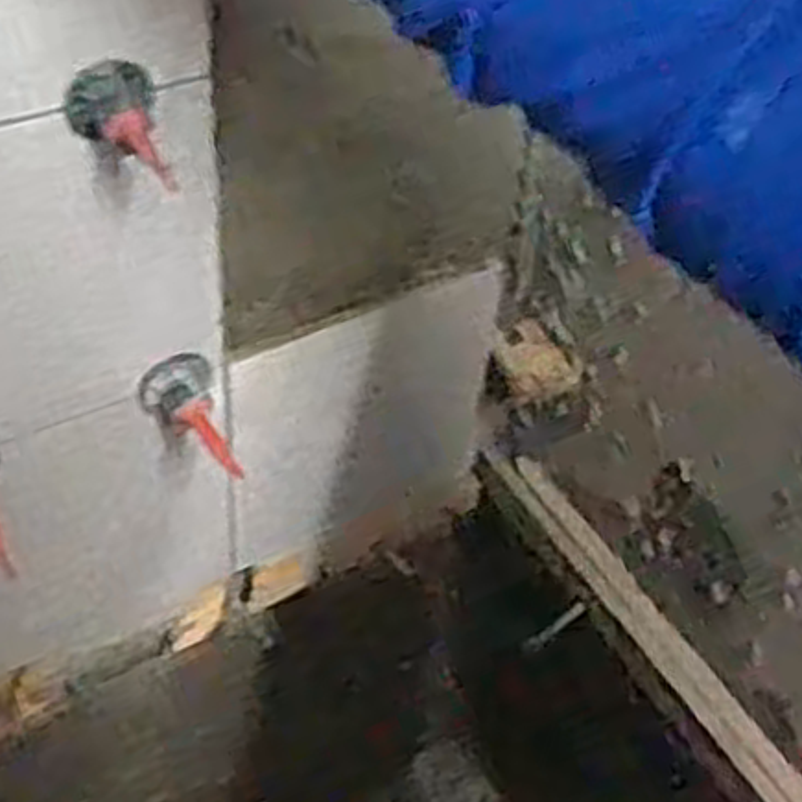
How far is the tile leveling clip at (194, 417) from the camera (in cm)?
54.5
